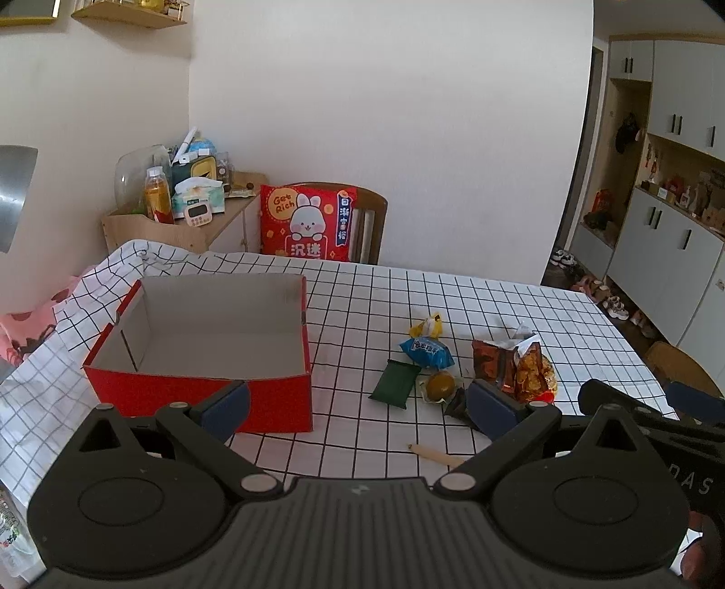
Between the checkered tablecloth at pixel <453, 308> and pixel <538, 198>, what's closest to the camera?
the checkered tablecloth at pixel <453, 308>
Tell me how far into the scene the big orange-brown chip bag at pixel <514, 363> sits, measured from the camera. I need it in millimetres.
456 millimeters
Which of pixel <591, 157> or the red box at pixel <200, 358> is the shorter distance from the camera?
the red box at pixel <200, 358>
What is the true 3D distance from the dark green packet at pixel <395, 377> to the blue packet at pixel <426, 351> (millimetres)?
58 millimeters
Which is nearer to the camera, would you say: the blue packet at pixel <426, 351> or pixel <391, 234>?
the blue packet at pixel <426, 351>
